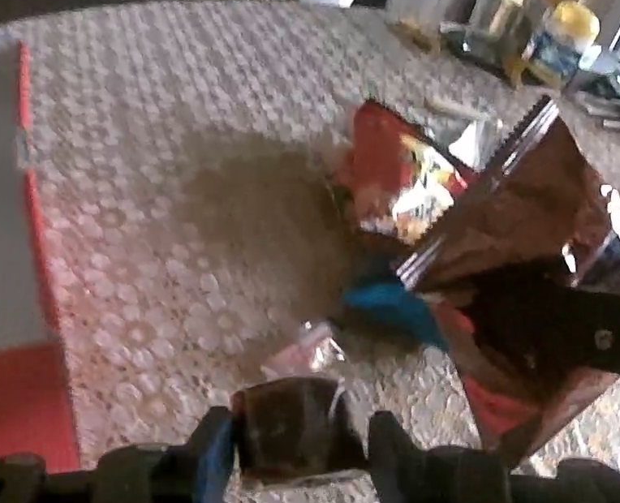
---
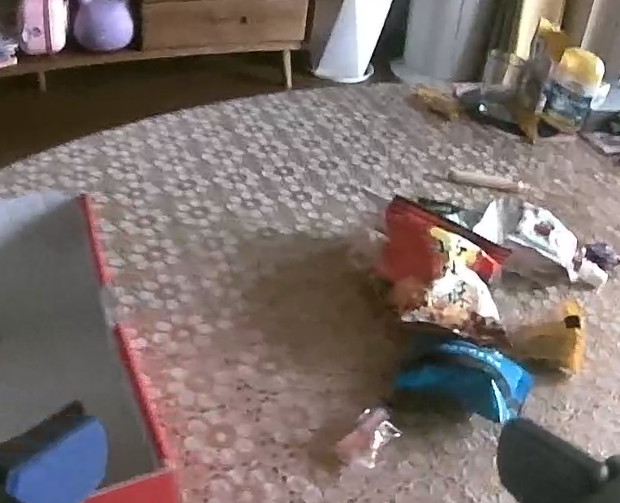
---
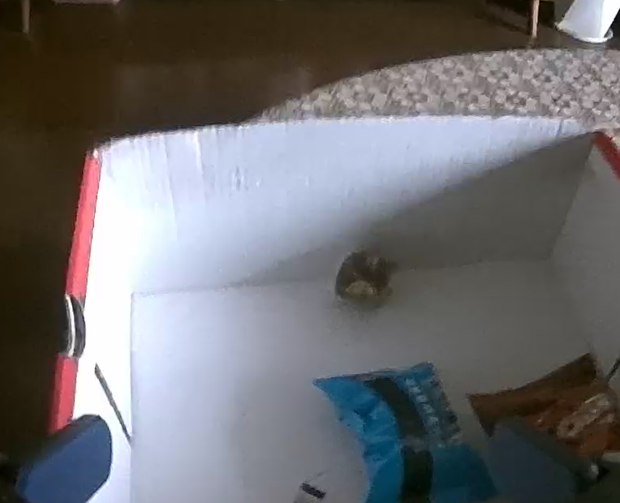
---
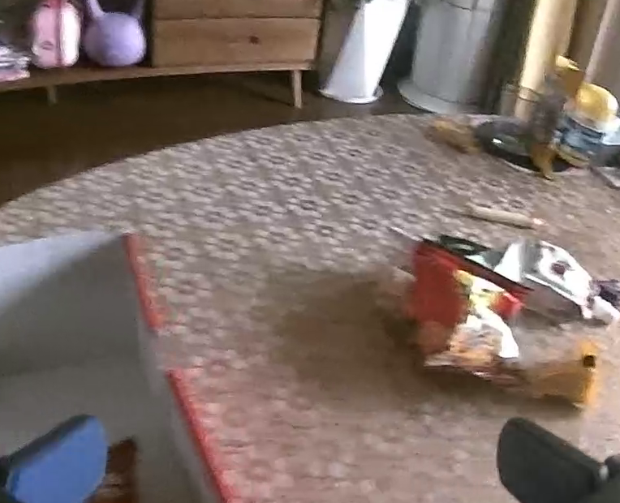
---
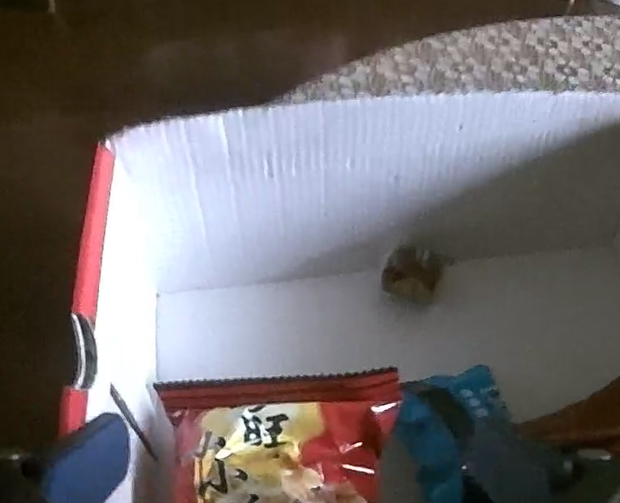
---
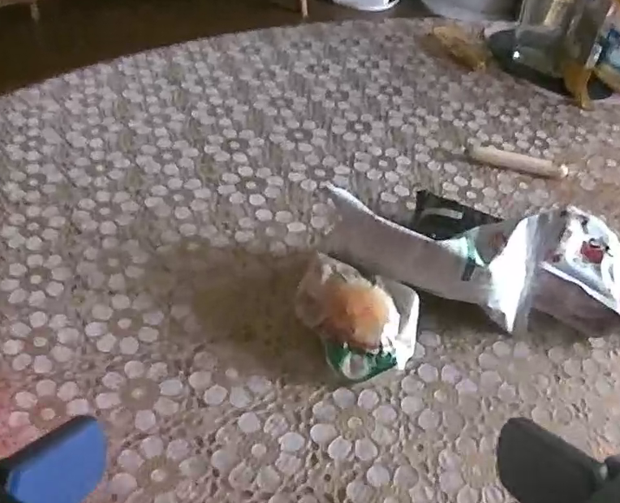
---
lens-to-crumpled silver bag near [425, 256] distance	30 cm
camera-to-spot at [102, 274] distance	34 cm
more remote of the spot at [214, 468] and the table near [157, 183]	The table near [157, 183]
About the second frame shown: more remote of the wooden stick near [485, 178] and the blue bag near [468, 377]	The wooden stick
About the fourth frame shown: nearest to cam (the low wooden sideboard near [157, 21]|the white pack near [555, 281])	The white pack
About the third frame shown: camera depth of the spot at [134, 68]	147 cm
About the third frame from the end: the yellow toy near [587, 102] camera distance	71 cm
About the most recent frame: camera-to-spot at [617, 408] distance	30 cm
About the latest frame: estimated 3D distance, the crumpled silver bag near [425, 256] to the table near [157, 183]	19 cm
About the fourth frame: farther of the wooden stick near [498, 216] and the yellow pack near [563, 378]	The wooden stick
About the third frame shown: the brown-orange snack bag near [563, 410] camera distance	25 cm
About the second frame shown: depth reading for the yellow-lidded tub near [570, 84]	70 cm
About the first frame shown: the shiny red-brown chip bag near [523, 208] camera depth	16 cm
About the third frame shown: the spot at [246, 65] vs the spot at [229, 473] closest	The spot at [229, 473]
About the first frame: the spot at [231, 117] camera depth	47 cm
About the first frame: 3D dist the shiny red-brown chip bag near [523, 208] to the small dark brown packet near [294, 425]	8 cm
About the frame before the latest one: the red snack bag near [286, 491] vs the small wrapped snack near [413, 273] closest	The red snack bag
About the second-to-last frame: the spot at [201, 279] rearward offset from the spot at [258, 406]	9 cm
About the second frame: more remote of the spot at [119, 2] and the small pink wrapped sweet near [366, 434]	The spot at [119, 2]
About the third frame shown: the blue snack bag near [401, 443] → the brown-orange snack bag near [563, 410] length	7 cm
